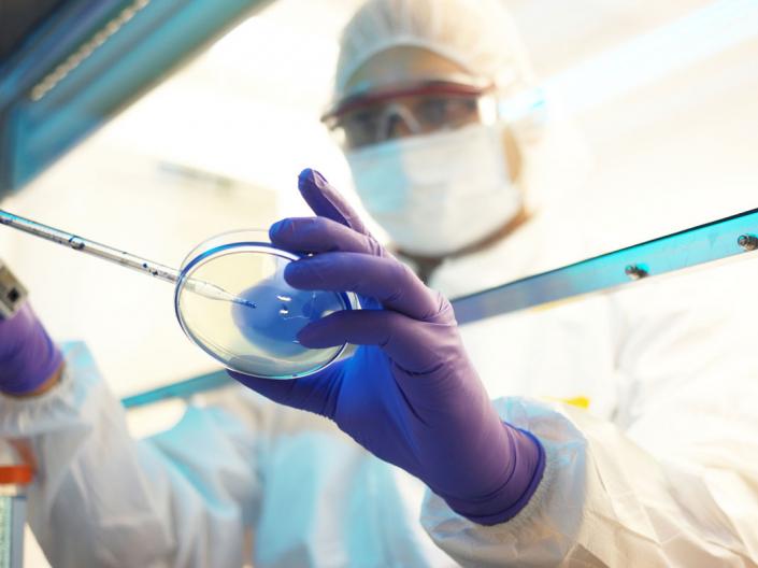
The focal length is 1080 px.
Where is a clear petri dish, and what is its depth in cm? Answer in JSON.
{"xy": [252, 308], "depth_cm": 55.6}
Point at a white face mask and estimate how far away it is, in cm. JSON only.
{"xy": [437, 188], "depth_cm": 84.7}
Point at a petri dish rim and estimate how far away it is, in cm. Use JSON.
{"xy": [267, 251], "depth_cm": 55.5}
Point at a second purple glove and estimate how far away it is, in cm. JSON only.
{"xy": [399, 367], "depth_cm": 57.0}
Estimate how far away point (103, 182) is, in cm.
100.6
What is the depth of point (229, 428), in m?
0.907
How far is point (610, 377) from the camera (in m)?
0.798
